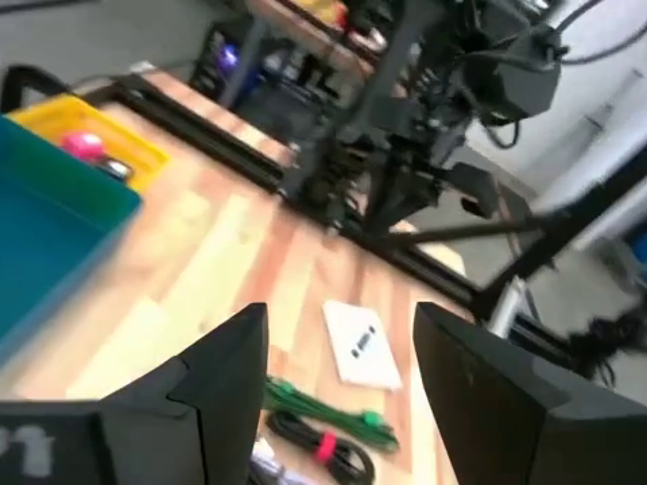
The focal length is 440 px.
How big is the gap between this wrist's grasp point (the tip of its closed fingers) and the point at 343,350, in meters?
0.467

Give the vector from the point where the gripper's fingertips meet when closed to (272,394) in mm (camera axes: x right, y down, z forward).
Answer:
(-59, 138, 342)

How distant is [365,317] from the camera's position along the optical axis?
0.633 m

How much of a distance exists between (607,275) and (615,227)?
2.453 ft

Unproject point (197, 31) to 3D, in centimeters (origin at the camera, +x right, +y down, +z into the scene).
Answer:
(-102.9, -172.1, 351.9)

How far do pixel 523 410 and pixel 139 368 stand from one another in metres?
0.404

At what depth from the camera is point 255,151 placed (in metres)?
0.785

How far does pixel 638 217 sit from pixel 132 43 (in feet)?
16.932

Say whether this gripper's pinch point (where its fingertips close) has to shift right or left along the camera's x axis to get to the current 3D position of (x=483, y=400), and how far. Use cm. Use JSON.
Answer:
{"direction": "right", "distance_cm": 2.1}

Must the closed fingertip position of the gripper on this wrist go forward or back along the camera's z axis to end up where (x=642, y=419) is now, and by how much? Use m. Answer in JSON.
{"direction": "back", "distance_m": 0.064}

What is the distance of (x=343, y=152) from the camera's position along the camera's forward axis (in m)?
0.701

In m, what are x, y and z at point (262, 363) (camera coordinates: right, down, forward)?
(-0.013, 0.026, 0.094)

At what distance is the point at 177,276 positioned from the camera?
50.4cm

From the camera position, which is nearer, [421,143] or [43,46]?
[421,143]

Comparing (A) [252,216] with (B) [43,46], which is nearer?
(A) [252,216]

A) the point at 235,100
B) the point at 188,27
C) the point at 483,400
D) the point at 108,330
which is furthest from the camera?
the point at 188,27

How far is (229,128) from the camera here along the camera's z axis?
82.7 cm

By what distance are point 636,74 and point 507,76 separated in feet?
16.702

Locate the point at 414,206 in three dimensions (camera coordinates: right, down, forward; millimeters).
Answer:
(95, -38, 465)

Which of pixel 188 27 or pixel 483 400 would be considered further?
pixel 188 27

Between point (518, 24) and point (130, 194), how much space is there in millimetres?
441

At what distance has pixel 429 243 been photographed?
0.758m

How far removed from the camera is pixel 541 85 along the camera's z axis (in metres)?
0.397

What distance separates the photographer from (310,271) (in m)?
0.649

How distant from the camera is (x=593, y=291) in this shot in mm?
3903

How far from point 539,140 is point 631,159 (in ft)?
15.539

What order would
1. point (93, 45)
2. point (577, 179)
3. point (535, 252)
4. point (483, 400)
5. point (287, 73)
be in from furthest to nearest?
point (577, 179) > point (287, 73) > point (93, 45) > point (535, 252) > point (483, 400)
